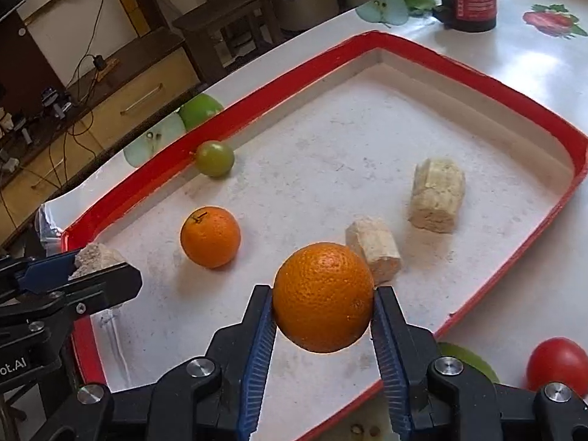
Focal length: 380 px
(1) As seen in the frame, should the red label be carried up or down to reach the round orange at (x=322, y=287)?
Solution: down
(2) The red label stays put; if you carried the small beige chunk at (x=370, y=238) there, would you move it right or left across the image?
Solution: right
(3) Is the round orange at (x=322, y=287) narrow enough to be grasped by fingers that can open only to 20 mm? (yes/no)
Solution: no
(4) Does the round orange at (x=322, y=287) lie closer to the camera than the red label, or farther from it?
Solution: closer
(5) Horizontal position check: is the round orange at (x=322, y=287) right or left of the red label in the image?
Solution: left
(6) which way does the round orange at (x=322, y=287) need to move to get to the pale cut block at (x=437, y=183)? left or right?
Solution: right
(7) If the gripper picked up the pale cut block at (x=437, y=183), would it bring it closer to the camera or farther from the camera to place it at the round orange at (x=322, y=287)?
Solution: closer
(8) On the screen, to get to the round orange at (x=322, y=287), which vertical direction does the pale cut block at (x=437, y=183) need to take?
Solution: down
